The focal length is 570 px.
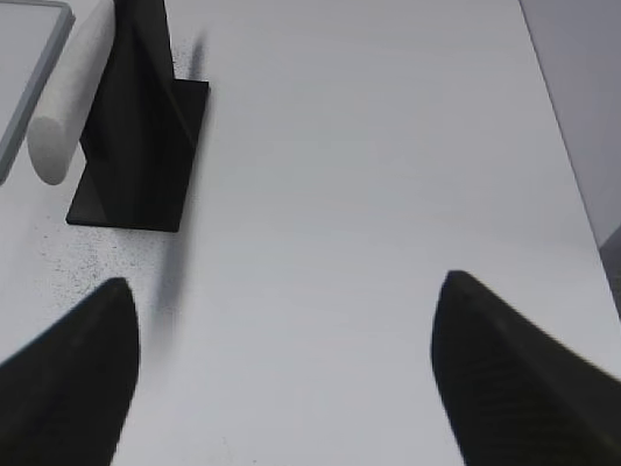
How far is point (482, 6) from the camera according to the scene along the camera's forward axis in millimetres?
581

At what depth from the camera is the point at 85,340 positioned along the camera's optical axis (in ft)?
0.298

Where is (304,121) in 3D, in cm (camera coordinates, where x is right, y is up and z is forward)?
(-0.5, 9.3, 47.5)

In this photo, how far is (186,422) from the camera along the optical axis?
0.333m

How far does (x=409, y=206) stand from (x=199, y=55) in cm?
24.0

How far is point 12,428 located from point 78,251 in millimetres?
343

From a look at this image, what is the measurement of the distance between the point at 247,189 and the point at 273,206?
0.084ft

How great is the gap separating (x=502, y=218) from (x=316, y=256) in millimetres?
146

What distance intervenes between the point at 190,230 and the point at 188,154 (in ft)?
0.227

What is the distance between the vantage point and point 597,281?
40.8cm

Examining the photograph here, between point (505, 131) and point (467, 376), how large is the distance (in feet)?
1.371

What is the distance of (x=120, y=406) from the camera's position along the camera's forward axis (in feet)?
0.347

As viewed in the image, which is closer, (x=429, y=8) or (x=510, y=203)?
(x=510, y=203)

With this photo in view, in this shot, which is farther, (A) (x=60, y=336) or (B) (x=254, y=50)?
(B) (x=254, y=50)

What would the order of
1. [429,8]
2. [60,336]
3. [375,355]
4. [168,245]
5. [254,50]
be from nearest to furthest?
1. [60,336]
2. [375,355]
3. [168,245]
4. [254,50]
5. [429,8]

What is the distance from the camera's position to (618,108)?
0.417 m

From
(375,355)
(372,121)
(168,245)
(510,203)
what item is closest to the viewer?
(375,355)

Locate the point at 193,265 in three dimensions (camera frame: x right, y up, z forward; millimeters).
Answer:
(-80, -22, 390)

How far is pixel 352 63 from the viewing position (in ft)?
1.704

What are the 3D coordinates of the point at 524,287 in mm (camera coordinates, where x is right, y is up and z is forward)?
(147, -37, 400)

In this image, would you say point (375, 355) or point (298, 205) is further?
point (298, 205)

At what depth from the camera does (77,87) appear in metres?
0.278

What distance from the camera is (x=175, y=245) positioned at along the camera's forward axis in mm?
398
